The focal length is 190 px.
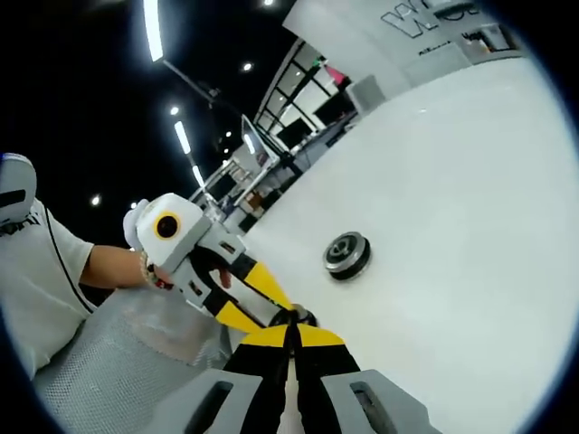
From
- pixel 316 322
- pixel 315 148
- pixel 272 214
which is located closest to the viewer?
pixel 316 322

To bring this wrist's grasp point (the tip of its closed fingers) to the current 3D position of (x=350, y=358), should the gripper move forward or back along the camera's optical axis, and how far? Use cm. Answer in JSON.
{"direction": "back", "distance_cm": 6.1}

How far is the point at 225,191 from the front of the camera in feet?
11.854

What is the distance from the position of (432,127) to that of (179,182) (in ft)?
16.895

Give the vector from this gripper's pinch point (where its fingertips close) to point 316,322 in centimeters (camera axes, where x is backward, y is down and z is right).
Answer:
(-0.9, 0.9, 1.5)

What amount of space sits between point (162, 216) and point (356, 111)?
8.262 ft

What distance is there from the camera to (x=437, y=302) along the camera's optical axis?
0.259 ft

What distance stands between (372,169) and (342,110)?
9.970ft

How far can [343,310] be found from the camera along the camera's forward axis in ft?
0.427

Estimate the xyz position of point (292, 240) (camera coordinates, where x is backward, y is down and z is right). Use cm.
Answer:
(-30.8, 1.6, 0.1)

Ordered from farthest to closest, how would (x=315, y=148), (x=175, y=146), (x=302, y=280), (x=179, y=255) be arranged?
(x=175, y=146) > (x=315, y=148) > (x=302, y=280) > (x=179, y=255)

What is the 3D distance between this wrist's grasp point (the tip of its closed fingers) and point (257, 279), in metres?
0.045

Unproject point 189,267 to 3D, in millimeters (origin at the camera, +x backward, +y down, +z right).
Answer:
(-165, 36, -100)

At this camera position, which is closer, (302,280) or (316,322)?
(316,322)

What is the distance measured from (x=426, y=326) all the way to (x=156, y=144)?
143.43 inches

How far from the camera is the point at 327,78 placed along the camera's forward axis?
2521 millimetres

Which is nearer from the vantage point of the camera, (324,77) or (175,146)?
(324,77)

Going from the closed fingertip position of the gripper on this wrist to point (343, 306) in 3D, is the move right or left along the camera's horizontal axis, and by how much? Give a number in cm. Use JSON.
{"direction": "right", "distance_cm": 3.5}

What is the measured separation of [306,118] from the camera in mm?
3660

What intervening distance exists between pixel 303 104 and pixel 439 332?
168.85 inches

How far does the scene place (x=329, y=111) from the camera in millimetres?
2812

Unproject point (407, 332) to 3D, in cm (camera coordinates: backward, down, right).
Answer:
(-8.1, 5.7, 6.4)

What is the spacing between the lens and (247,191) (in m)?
0.726

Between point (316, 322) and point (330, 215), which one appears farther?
point (330, 215)

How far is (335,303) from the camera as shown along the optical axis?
0.466 feet

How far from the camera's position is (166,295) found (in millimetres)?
276

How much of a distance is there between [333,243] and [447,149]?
0.614 feet
